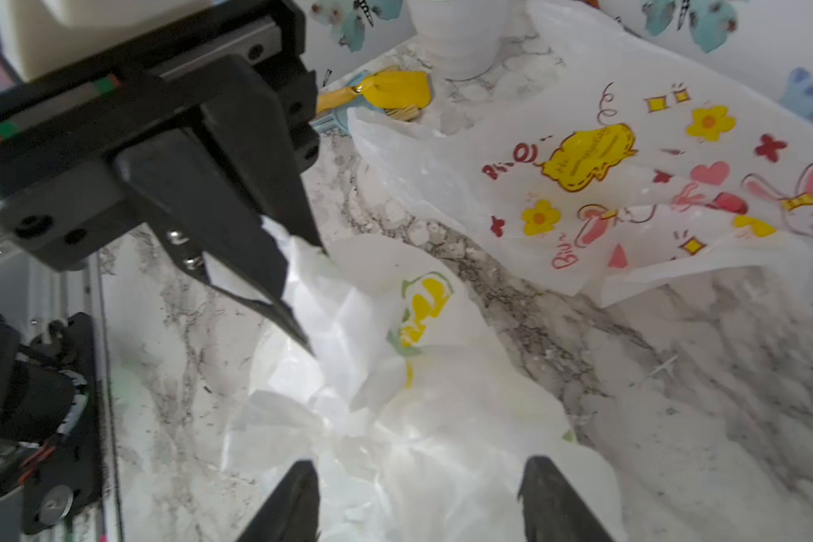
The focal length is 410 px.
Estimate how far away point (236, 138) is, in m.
0.108
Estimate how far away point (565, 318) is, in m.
0.371
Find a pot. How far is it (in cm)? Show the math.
Position in the image: (461, 25)
Edges: (414, 25), (509, 12)
Size in the image = √((509 − 414)² + (25 − 12)²) = 96 px
Real size ≈ 11.4 cm
Depth = focal length × real size ÷ size in the image = 410 × 11.4 ÷ 96 = 48.7 cm
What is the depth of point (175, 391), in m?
0.415
